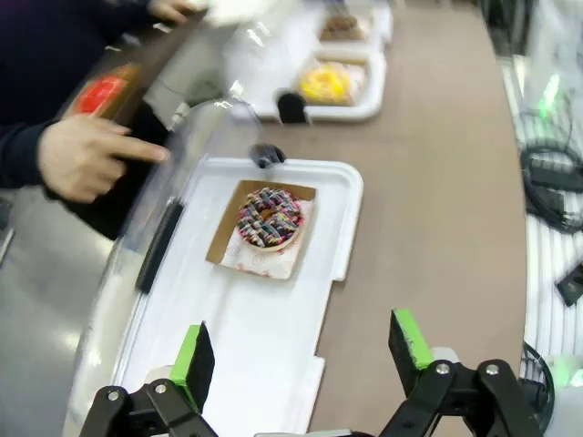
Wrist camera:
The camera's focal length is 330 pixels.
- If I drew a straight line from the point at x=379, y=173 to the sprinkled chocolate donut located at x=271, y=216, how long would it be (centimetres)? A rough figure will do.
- Around 18cm.
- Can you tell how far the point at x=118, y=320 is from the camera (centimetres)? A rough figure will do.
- Depth: 27cm.
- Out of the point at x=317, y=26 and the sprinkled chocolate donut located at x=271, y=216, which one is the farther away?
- The point at x=317, y=26 lies farther out.
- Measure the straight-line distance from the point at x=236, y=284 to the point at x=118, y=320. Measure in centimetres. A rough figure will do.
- They're about 20cm apart.
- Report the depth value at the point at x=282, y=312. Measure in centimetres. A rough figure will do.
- The camera is 42cm from the point at x=282, y=312.
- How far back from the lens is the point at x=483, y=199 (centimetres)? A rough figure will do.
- 43cm, roughly.
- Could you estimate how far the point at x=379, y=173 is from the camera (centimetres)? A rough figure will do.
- 50cm.
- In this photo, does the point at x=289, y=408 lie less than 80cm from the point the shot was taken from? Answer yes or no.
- Yes.
